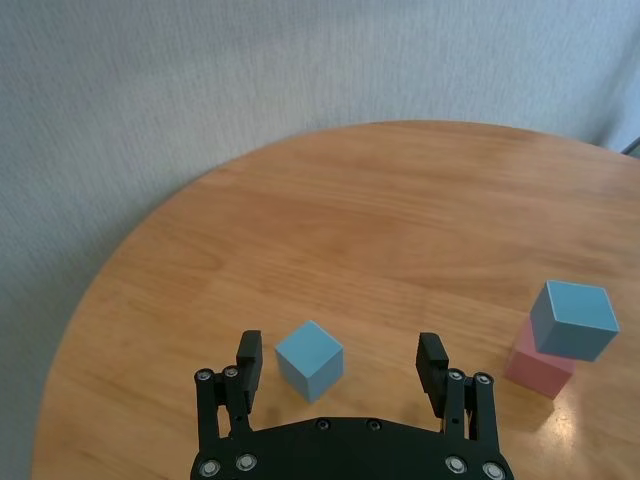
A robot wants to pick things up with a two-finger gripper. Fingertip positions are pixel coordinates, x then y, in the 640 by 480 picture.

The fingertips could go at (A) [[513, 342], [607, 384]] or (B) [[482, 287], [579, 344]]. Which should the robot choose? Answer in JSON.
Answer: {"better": "A", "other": "finger_hits_object"}

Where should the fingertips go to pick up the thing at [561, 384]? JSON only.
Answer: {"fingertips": [[506, 313], [618, 373]]}

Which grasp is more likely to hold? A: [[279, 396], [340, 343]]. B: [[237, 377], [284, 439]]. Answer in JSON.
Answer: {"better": "A", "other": "misses"}

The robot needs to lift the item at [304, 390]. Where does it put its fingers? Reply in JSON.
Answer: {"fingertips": [[264, 404], [353, 337]]}

